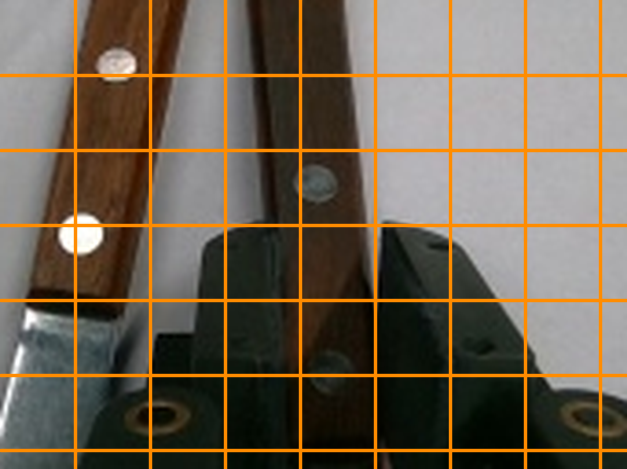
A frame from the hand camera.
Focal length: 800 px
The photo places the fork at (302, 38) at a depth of 10.3 centimetres.
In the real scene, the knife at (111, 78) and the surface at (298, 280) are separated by 4.6 centimetres, point to point.
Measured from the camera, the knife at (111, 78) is 11.5 centimetres away.
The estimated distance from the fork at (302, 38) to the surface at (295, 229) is 2.6 centimetres.
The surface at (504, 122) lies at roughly 12.8 centimetres from the camera.
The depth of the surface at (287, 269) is 9.2 centimetres.
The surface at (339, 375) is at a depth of 8.8 centimetres.
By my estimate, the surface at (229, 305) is 7.9 centimetres from the camera.
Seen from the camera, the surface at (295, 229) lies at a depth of 9.4 centimetres.
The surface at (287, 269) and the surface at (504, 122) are 5.3 centimetres apart.
